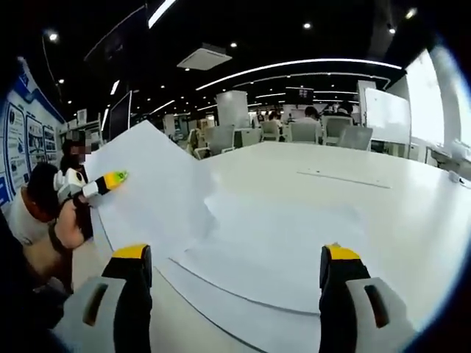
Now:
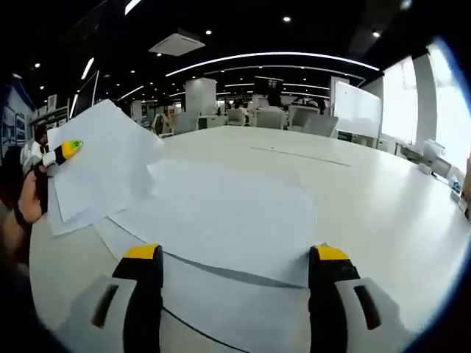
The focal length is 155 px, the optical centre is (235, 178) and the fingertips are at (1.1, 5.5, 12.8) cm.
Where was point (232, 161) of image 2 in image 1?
[283, 191]
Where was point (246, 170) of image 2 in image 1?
[298, 202]
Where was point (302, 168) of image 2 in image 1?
[349, 197]
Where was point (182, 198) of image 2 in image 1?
[245, 238]
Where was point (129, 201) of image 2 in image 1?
[192, 241]
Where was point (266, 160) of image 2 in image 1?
[314, 187]
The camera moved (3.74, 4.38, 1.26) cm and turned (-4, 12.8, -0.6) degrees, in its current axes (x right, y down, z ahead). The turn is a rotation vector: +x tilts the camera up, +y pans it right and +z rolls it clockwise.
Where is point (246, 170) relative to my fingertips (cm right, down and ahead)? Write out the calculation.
In image 1: (298, 202)
Lens distortion: too large to triangulate
Depth ~ 29.5 cm
Right of the camera = (x - centre x) * depth / focal length = (246 - 235) * 29.5 / 155 = 2.1 cm
Down from the camera = (y - centre y) * depth / focal length = (170 - 178) * 29.5 / 155 = -1.5 cm
Offset = (right, down, depth) - fingertips = (2.1, -1.5, 29.5) - (1.1, 5.5, 12.8) = (1.0, -7.0, 16.7) cm
Between the fingers? no
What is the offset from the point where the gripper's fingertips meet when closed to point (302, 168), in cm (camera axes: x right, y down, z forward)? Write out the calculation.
In image 1: (349, 197)
Lens distortion: too large to triangulate
Depth ~ 30.5 cm
Right of the camera ~ 14.1 cm
Down from the camera ~ -2.0 cm
Offset = (right, down, depth) - fingertips = (14.1, -2.0, 30.5) - (1.1, 5.5, 12.8) = (13.0, -7.5, 17.7) cm
Between the fingers? no
